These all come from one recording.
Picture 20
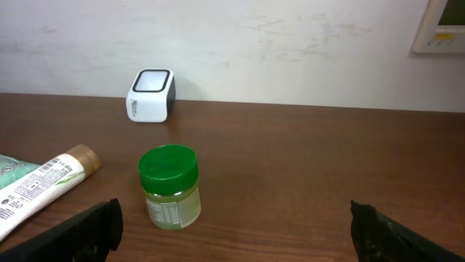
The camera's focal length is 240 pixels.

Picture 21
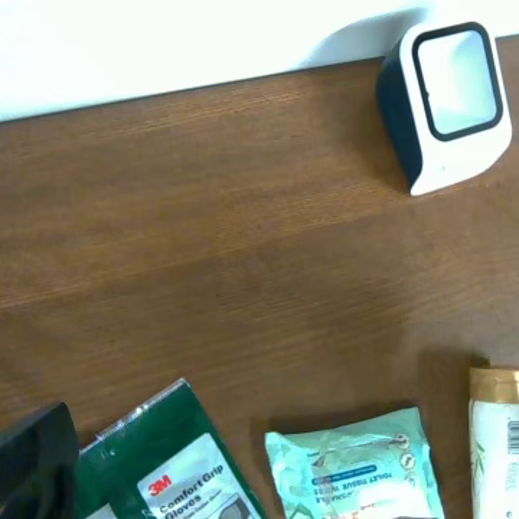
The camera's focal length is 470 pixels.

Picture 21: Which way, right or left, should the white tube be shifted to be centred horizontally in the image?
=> left
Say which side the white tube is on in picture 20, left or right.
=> left
